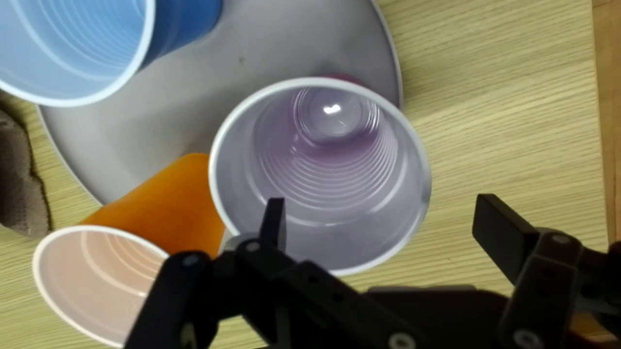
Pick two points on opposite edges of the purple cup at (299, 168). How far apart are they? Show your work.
Real size ≈ 9.5 cm
Edges: (211, 149), (429, 197)
Apparent size = √((429 - 211)² + (197 - 149)²) = 223 px
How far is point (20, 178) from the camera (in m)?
0.304
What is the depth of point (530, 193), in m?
0.271
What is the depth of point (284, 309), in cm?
9.5
